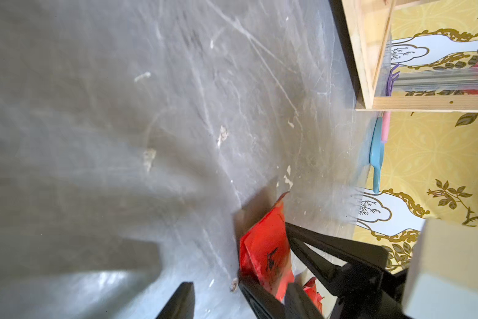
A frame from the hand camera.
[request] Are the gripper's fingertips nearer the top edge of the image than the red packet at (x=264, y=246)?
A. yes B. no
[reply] B
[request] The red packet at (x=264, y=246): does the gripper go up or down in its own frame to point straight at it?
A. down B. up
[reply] A
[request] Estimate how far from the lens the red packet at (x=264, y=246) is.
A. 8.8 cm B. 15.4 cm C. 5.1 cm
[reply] B
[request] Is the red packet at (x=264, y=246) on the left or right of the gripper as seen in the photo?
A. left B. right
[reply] B
